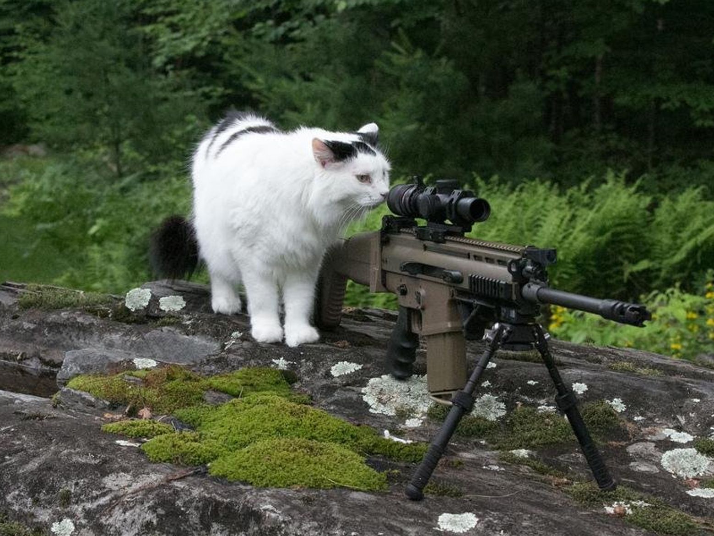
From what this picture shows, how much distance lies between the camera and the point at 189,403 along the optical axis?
13.2 ft

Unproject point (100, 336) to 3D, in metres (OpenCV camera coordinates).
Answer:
(-1.38, 0.37, 5.11)

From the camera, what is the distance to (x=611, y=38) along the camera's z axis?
12712 millimetres

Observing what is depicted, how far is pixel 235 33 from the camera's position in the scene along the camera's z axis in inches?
528

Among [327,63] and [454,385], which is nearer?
[454,385]

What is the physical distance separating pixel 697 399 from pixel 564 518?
119 cm

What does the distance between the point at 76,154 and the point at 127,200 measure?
129cm

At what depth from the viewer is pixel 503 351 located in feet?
15.9

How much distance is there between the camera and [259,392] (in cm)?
416

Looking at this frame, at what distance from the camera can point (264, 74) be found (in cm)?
1238

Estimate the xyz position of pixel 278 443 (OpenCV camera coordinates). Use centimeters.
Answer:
(-29, 65, 347)

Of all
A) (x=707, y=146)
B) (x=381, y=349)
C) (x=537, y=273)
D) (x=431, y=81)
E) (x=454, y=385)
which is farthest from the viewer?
(x=707, y=146)

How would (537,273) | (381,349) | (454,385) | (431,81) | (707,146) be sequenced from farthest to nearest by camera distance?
(707,146)
(431,81)
(381,349)
(454,385)
(537,273)

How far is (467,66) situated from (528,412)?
8375 millimetres

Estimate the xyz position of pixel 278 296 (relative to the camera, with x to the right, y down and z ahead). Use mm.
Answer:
(-412, 149, 4977)

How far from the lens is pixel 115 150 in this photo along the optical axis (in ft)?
39.2

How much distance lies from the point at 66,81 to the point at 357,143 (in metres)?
8.20

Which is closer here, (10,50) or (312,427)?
(312,427)

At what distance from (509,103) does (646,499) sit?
858cm

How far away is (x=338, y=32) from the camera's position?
1154 cm

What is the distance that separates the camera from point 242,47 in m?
13.5

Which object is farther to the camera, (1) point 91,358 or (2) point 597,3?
(2) point 597,3

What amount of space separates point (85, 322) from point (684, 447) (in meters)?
3.19
